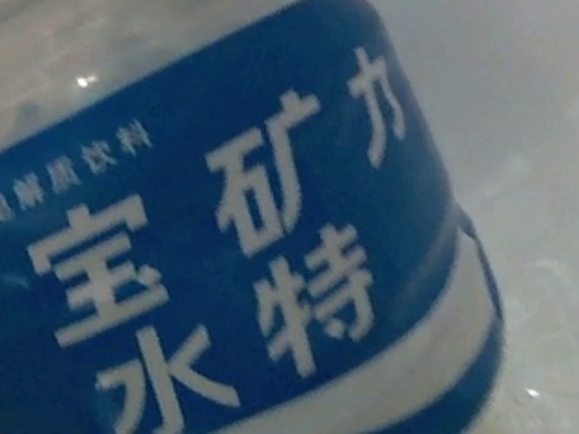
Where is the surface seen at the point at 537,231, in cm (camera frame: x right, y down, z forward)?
(3.9, 0.2, 11.6)

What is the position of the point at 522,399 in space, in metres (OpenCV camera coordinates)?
(0.040, 0.031, 0.129)

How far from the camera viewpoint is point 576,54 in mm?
104

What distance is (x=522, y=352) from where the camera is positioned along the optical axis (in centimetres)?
12.5

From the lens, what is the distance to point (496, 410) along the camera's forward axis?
0.429ft

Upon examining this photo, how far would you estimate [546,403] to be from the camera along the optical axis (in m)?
0.13

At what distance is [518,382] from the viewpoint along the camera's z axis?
0.13 m

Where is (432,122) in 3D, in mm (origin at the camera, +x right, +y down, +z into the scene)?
(22, -15, 111)

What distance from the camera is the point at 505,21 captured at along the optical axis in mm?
104

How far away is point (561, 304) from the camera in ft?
0.40

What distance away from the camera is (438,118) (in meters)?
0.11

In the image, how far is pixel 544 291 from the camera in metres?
0.12
